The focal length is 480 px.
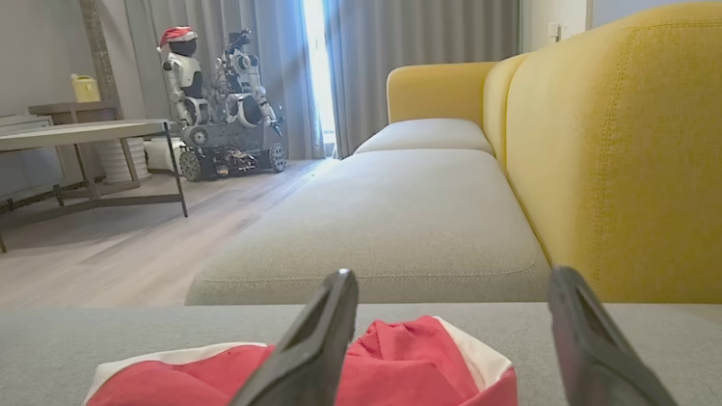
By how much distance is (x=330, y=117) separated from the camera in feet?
13.210

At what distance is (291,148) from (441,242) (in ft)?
11.466

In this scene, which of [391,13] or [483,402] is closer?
[483,402]

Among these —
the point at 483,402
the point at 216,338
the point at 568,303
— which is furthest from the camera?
the point at 216,338

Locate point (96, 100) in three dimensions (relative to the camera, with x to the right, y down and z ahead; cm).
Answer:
(-157.3, -60.7, 322.4)

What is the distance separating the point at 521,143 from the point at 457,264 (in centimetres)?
58.6

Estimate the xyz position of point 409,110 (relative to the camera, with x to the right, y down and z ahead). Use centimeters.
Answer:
(30.9, -57.9, 304.2)

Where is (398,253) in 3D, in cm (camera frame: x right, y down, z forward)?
(5.7, 7.6, 71.4)

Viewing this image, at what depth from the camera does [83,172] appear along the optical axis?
9.638 feet

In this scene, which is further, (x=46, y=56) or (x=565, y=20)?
(x=46, y=56)

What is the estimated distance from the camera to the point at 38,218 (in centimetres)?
272.8

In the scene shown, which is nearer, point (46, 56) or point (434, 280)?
point (434, 280)

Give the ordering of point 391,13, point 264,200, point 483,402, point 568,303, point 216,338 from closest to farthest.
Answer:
point 568,303
point 483,402
point 216,338
point 264,200
point 391,13

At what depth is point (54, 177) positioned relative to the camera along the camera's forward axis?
2.868m

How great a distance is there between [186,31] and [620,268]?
12.551ft

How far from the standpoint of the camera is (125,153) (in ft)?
11.123

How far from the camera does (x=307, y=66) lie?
3965 mm

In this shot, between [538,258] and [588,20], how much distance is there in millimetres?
1390

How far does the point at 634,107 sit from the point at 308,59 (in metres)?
3.647

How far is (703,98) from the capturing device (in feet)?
1.615

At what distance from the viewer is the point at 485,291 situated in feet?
2.134

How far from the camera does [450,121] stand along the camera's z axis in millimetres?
2657

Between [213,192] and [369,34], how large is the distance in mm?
1716
